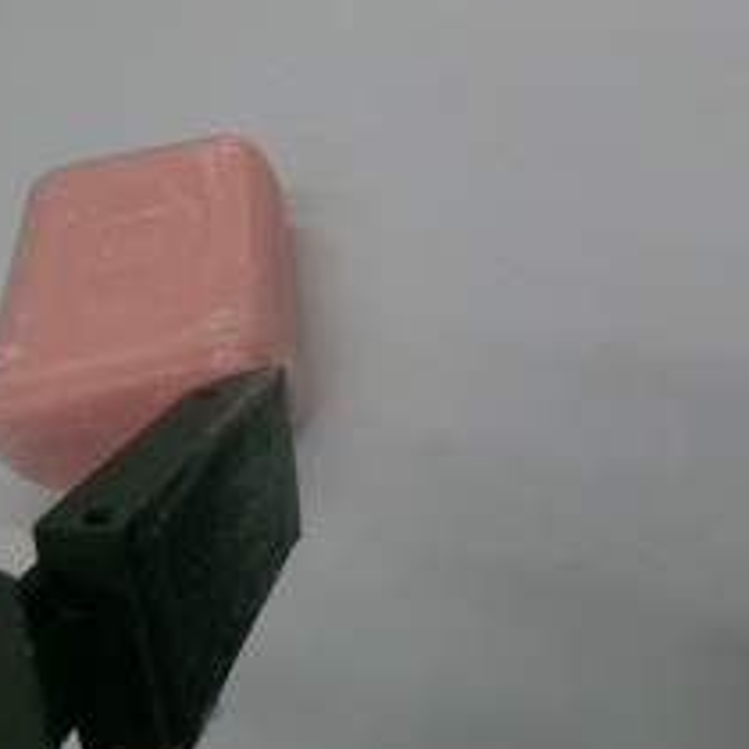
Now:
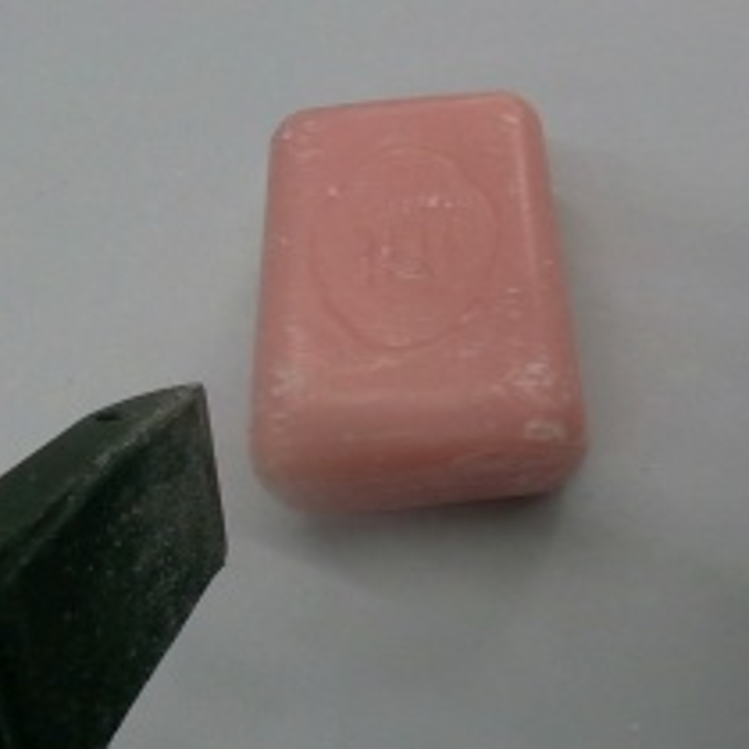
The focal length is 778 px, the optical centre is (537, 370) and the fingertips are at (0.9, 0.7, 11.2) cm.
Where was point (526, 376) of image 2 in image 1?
[214, 320]
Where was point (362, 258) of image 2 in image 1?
[88, 259]
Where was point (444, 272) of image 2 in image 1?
[155, 259]
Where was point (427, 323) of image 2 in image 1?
[135, 296]
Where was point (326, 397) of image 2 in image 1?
[42, 361]
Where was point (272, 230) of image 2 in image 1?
[18, 252]
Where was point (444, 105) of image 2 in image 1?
[172, 147]
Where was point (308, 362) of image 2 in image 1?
[31, 338]
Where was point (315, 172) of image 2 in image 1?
[59, 206]
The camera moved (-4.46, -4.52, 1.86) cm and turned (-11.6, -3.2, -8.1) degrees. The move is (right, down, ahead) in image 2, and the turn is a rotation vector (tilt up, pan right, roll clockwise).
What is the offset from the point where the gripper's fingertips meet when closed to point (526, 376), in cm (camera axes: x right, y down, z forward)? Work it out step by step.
Match in image 1: (214, 320)
Lens distortion: small
Without the rotation = (214, 320) rotated by (11.6, 3.2, 8.1) degrees = (274, 117)
Shift in y = 117 − 376 = -259 px
Pixels from centre = 117 − 370 = -253 px
Depth = (focal length × move down − pixels from centre × move ahead) ÷ shift = (778 × (-4.52) − (-253) × 1.86) ÷ (-259) = (-3516.56 − (-470.58)) ÷ (-259) = -3045.98 ÷ (-259) = 11.8 cm
Right of the camera = (x − centre x) × depth ÷ focal length = (526 − 537) × 11.8 ÷ 778 = -0.2 cm
Down from the camera = (y − centre y) × depth ÷ focal length = (376 − 370) × 11.8 ÷ 778 = 0.1 cm
From the fingertips = (right, down, depth) − fingertips = (-0.2, 0.1, 11.8) − (0.9, 0.7, 11.2) = (-1.1, -0.6, 0.6) cm
Between the fingers? maybe
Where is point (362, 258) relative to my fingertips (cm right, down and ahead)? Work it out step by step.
Match in image 1: (88, 259)
Lens distortion: small
Without the rotation = (88, 259) rotated by (11.6, 3.2, 8.1) degrees = (152, 35)
Shift in y = 35 − 258 = -223 px
Pixels from centre = 35 − 370 = -335 px
Depth = (focal length × move down − pixels from centre × move ahead) ÷ shift = (778 × (-4.52) − (-335) × 1.86) ÷ (-223) = (-3516.56 − (-623.1)) ÷ (-223) = -2893.46 ÷ (-223) = 13.0 cm
Right of the camera = (x − centre x) × depth ÷ focal length = (362 − 537) × 13.0 ÷ 778 = -2.9 cm
Down from the camera = (y − centre y) × depth ÷ focal length = (258 − 370) × 13.0 ÷ 778 = -1.9 cm
From the fingertips = (right, down, depth) − fingertips = (-2.9, -1.9, 13.0) − (0.9, 0.7, 11.2) = (-3.8, -2.6, 1.8) cm
Between the fingers? no
